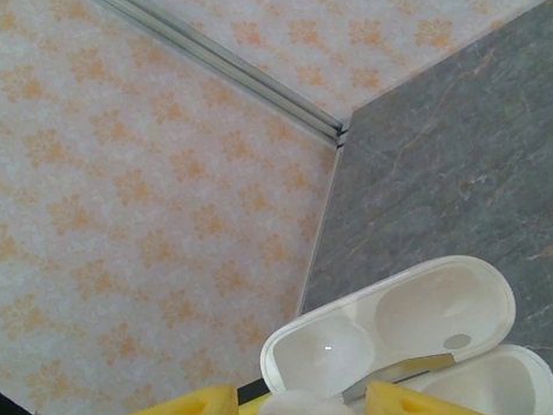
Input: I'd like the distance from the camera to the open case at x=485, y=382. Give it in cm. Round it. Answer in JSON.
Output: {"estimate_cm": 9}
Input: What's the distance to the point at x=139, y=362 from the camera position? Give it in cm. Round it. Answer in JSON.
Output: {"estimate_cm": 64}
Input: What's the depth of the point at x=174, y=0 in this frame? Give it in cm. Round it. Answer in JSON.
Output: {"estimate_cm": 72}
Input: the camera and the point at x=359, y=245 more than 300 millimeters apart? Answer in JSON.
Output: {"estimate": true}
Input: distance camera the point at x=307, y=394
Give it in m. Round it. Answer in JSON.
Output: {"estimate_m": 0.09}
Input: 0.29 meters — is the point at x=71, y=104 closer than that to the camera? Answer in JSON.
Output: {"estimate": false}
